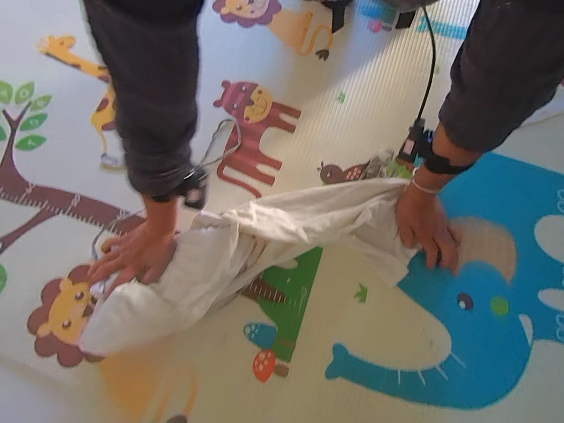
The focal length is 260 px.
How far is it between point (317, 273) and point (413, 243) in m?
0.194

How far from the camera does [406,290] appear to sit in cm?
47.5

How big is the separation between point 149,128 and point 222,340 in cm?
36.8

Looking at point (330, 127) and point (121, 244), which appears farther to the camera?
point (330, 127)

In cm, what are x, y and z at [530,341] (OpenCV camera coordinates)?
(43.4, 22.6, 45.2)

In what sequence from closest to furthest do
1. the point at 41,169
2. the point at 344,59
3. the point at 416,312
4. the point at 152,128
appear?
the point at 152,128 → the point at 416,312 → the point at 41,169 → the point at 344,59

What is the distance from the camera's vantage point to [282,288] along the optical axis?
1.598 feet

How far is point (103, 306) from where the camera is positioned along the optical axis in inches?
17.06

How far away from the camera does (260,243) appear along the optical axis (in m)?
0.466

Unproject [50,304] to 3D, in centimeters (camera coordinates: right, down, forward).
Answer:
(-41.8, 16.8, 46.8)

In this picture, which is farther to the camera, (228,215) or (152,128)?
(228,215)

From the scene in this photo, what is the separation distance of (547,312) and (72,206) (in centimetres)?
92.4

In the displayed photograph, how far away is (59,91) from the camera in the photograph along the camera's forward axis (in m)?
0.618

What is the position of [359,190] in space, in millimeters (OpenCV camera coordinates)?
(155, -43, 520)

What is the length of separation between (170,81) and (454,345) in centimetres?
58.7

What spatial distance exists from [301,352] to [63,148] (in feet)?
2.176

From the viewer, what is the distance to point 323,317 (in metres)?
0.472

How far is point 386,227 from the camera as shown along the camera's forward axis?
51.2 cm

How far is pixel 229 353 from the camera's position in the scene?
1.494 ft

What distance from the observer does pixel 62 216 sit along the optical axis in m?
0.528

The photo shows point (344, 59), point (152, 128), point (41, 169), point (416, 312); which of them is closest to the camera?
point (152, 128)

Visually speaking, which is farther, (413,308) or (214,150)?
(214,150)

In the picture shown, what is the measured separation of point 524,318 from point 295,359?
41.8 centimetres
